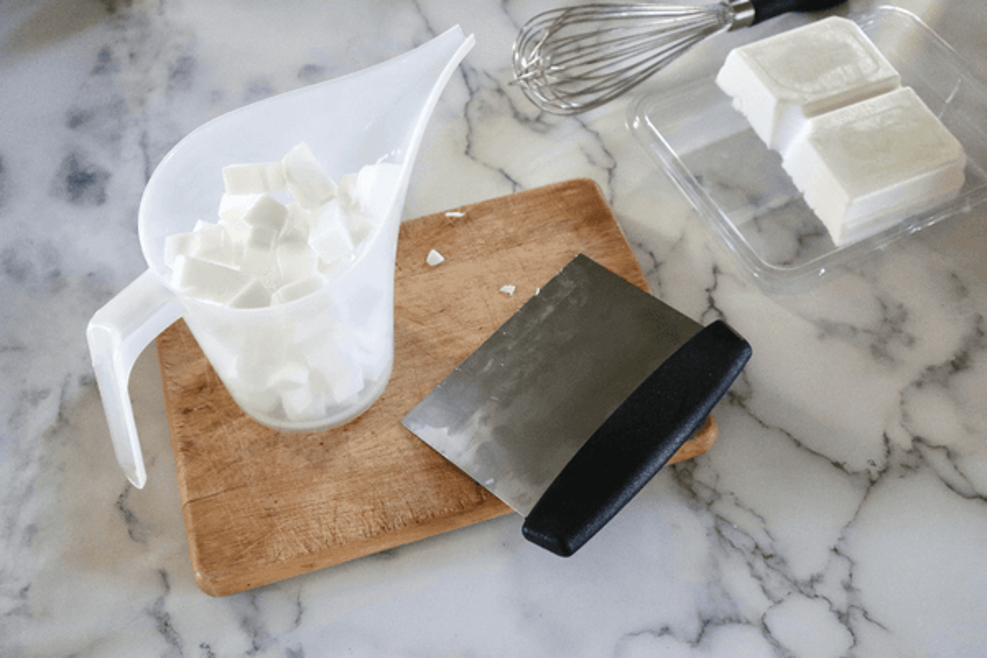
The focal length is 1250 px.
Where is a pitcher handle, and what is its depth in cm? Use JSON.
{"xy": [122, 354], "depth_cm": 55.0}
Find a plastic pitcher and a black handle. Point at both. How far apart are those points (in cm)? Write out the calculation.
Plastic pitcher: pixel (315, 316), depth ~ 55.8 cm
Black handle: pixel (637, 440), depth ~ 57.4 cm
Gap across the image ~ 15.7 cm
Depth gap = 57.4 - 55.8 = 1.6 cm
Distance = sqrt(gap across the image**2 + depth gap**2) = sqrt(15.7**2 + 1.6**2) = 15.8 cm
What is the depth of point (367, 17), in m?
0.84
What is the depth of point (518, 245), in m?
0.69
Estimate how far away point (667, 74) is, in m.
0.81
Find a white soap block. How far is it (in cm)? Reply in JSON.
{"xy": [803, 76], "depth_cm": 72.2}
